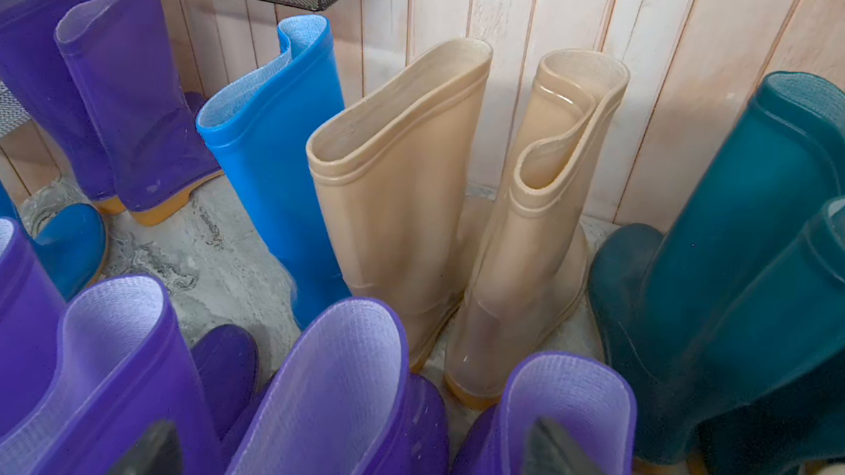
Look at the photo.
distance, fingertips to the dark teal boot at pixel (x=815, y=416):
0.329 m
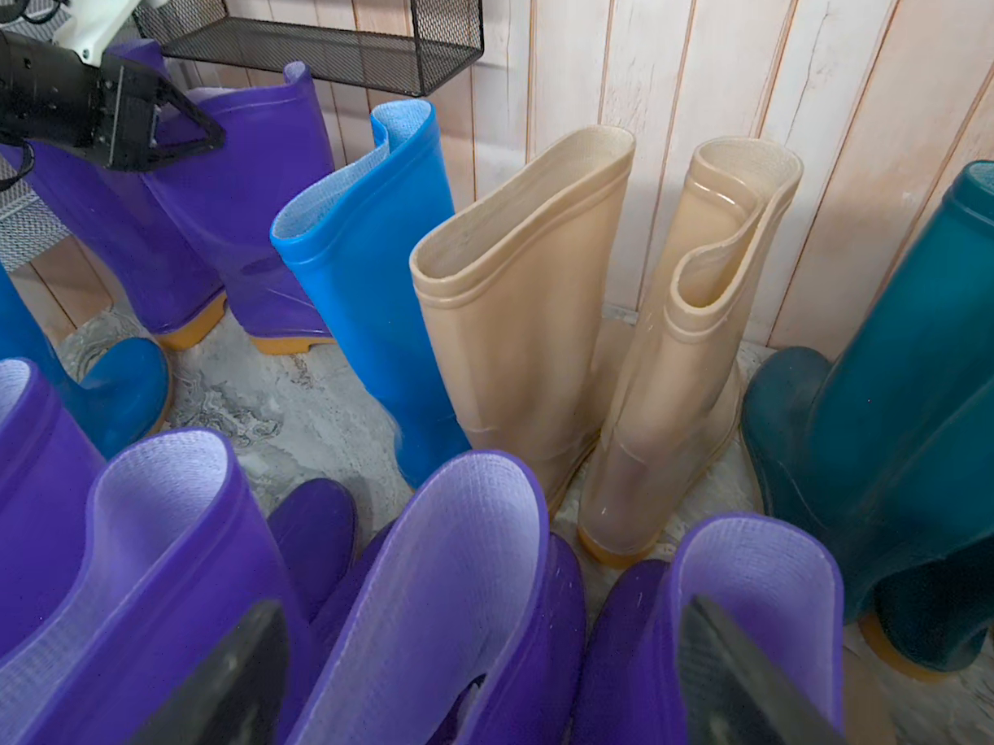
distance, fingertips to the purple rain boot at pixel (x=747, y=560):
0.100 m
